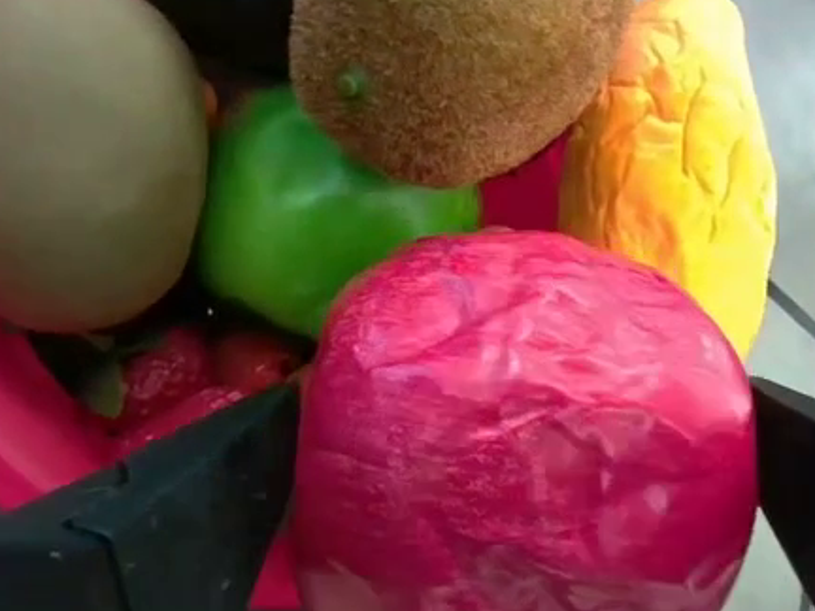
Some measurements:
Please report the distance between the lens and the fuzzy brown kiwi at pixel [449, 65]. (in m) 0.101 m.
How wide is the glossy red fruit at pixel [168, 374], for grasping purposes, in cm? 1.4 cm.
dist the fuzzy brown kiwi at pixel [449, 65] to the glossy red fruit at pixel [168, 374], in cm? 9.7 cm.
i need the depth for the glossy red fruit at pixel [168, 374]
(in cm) 14.3 cm.
